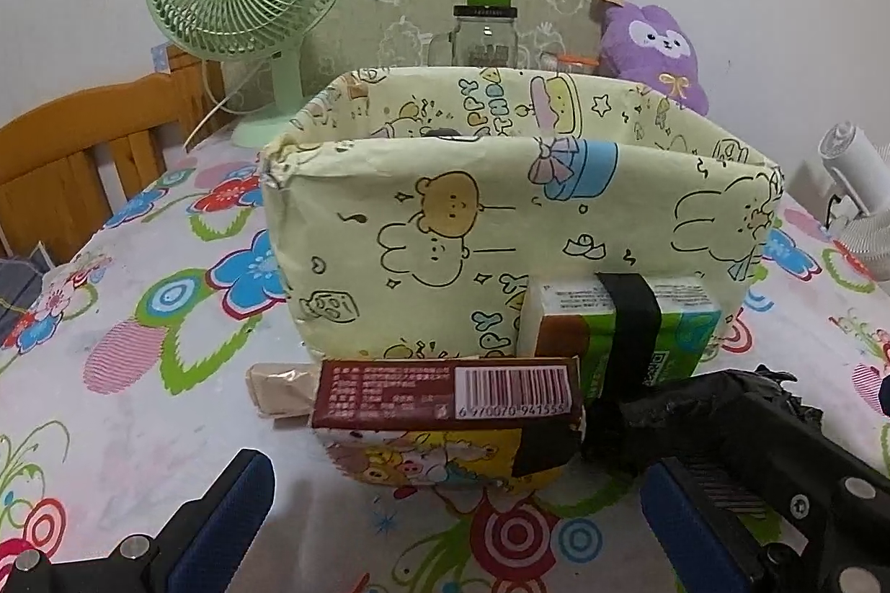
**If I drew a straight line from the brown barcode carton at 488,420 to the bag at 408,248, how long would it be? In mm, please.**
The distance is about 65 mm.

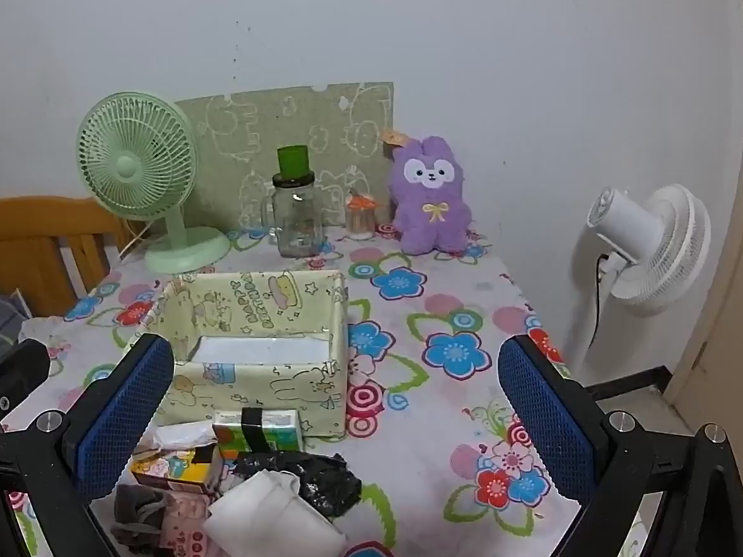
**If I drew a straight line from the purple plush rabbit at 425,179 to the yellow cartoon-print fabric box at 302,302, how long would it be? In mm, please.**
The distance is about 340 mm.

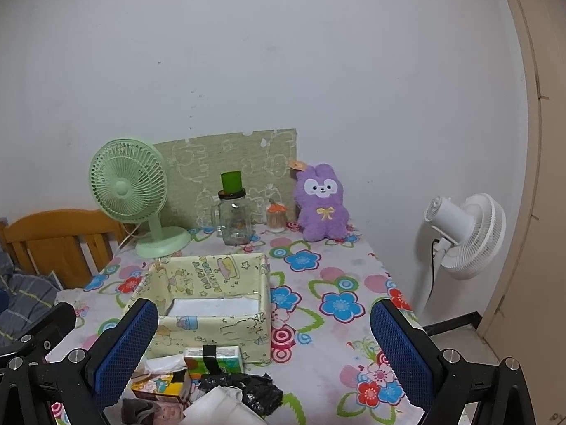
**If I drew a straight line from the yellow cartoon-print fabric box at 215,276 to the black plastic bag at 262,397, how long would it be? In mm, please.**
The distance is about 231 mm.

